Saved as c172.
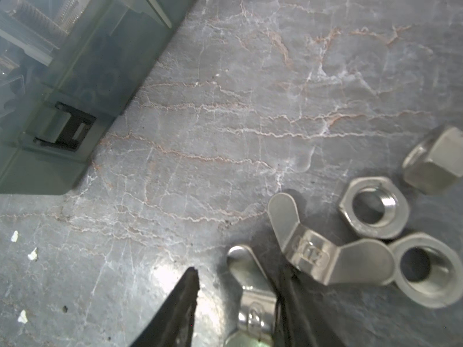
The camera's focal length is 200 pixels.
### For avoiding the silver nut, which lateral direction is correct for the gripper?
left

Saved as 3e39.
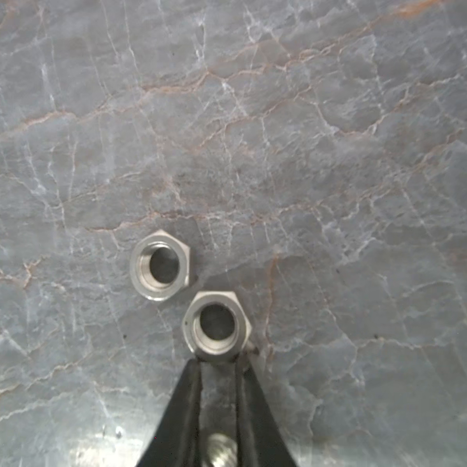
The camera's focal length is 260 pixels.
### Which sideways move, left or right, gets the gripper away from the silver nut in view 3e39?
right

